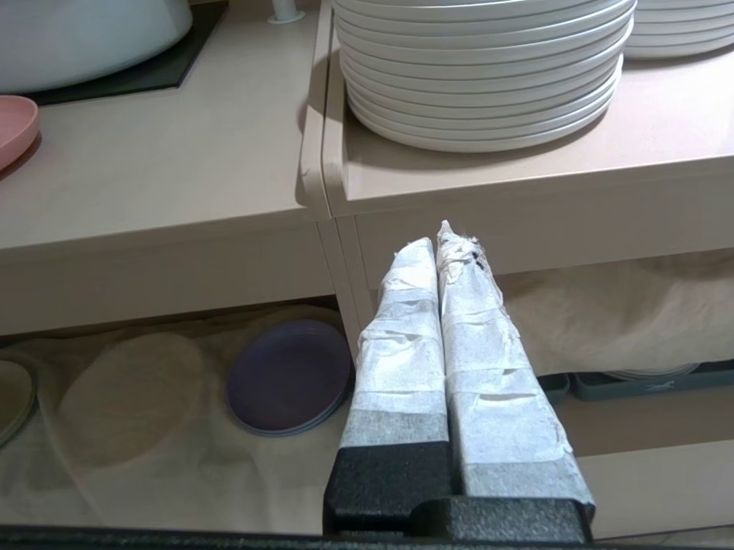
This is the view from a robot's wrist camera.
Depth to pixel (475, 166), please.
14.3 inches.
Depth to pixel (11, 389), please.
32.5 inches.
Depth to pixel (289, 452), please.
26.9 inches.
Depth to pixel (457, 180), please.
13.8 inches.
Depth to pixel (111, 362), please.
32.9 inches.
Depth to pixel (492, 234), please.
14.7 inches.
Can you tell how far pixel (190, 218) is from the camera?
14.3 inches.
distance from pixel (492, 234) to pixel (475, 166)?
2.1 inches.
